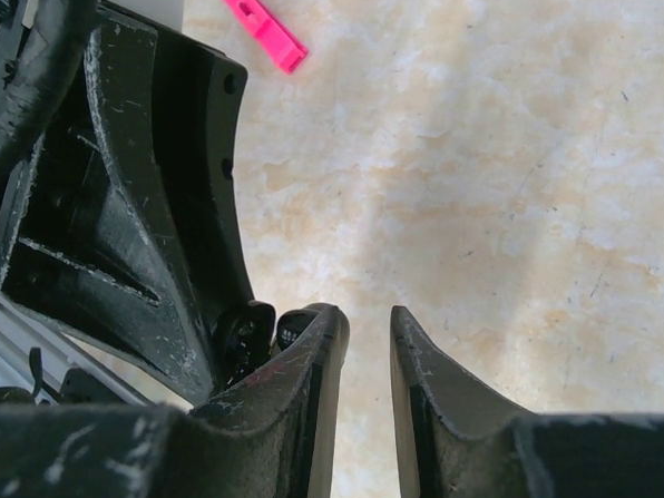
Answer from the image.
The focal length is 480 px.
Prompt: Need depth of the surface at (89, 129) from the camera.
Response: 0.16 metres

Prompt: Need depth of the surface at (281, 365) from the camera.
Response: 0.10 metres

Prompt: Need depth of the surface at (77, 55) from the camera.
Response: 0.10 metres

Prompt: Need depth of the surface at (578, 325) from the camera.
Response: 0.29 metres

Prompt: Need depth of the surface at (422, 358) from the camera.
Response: 0.10 metres

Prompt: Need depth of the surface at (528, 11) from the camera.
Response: 0.34 metres

